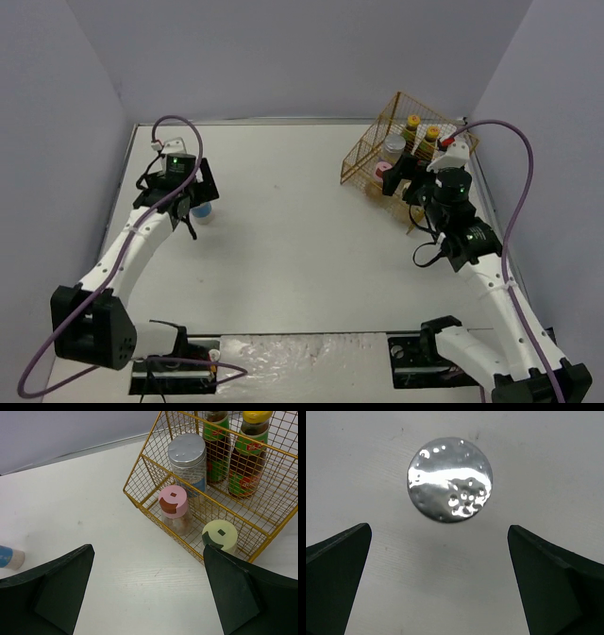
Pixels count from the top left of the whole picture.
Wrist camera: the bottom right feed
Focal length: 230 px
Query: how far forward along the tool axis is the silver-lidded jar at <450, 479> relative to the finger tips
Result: 2.4 cm.
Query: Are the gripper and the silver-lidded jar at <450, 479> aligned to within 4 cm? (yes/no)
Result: yes
